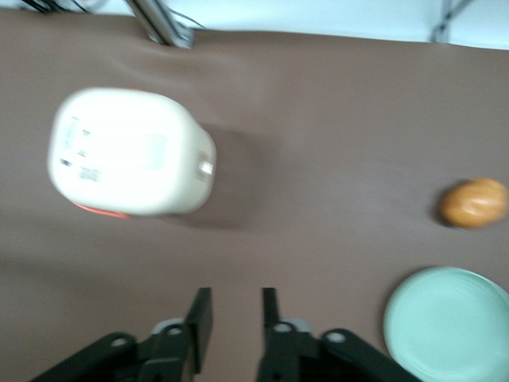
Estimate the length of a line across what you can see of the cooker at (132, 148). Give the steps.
Real span ≈ 16.2 cm
Edges: (125, 214), (139, 91)
Span in pixels = sqrt((139 - 125)^2 + (214 - 91)^2) = 124 px
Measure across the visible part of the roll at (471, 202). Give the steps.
Real span ≈ 7.6 cm
Edges: (468, 180), (476, 228)
Span in pixels = sqrt((476 - 468)^2 + (228 - 180)^2) = 49 px
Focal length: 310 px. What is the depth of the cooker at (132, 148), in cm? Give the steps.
Depth = focal length * real span / span in pixels = 310 * 16.2 / 124 = 40.5 cm
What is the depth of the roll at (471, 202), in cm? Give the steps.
Depth = focal length * real span / span in pixels = 310 * 7.6 / 49 = 48.1 cm
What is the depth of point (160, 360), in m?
0.086
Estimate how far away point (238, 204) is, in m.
0.554
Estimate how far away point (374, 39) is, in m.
0.547
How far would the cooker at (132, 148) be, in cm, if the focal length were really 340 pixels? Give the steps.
Depth = focal length * real span / span in pixels = 340 * 16.2 / 124 = 44.4 cm
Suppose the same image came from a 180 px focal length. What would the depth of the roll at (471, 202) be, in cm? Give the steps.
Depth = focal length * real span / span in pixels = 180 * 7.6 / 49 = 27.9 cm
